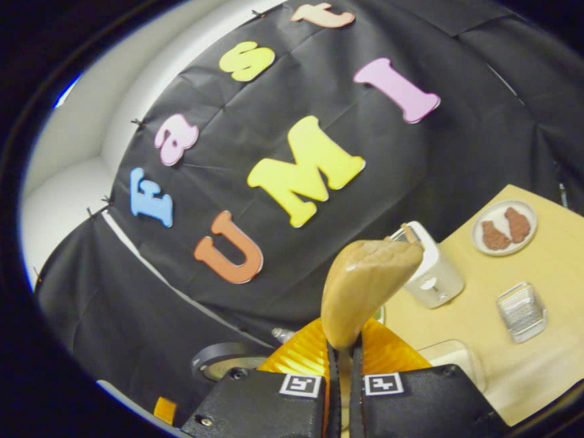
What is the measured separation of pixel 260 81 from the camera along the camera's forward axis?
2.231 ft

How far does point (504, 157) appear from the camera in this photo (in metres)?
0.499

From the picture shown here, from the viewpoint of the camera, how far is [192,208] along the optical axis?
909 mm

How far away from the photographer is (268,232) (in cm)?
86.5

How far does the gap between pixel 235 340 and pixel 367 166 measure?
1121 mm

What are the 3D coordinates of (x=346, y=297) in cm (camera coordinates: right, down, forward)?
(2.1, 3.5, 7.9)

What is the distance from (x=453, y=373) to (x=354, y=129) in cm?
77.0

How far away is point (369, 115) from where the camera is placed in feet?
2.079

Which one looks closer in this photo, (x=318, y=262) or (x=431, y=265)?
(x=431, y=265)

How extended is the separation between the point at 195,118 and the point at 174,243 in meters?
0.661

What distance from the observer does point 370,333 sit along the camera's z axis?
0.099m

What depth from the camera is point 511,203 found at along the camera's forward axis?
15.08 inches

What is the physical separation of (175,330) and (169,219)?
26.51 inches

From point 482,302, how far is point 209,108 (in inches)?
45.94

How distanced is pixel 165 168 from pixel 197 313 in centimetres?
81.6

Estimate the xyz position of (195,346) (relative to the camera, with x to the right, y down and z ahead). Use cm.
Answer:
(-59.3, 76.9, 91.4)

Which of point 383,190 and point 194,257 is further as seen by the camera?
point 194,257

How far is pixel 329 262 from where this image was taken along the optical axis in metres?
0.831

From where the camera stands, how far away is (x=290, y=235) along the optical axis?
0.847 m

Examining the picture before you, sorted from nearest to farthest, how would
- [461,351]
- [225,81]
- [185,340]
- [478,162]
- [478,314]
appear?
[461,351], [478,314], [478,162], [225,81], [185,340]

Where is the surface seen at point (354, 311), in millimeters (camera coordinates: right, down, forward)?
(25, 44, 81)

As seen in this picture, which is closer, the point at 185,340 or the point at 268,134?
the point at 268,134

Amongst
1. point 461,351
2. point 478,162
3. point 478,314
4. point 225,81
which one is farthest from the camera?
point 225,81
